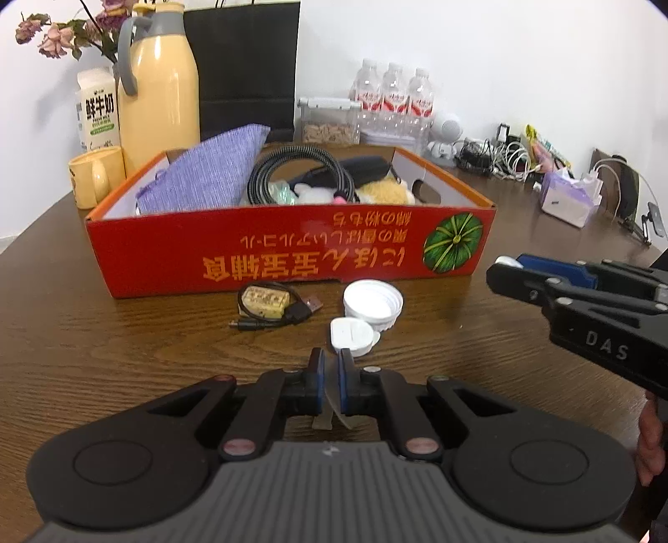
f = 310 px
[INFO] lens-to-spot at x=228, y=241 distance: 0.203m
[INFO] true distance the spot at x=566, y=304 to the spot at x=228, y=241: 0.201m
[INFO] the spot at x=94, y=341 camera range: 0.174m
